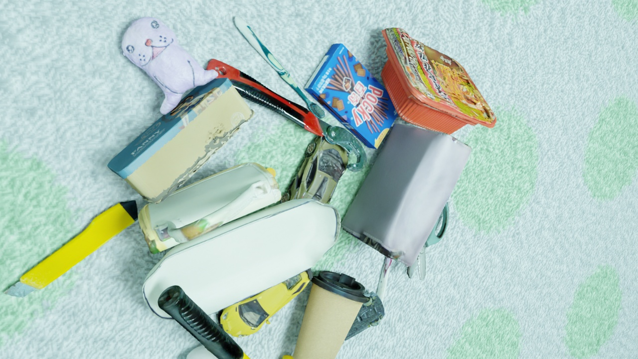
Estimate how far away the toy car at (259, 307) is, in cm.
67.9
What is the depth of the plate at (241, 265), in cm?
59.7
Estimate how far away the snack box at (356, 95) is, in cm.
70.9
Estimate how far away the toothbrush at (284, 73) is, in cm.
64.4
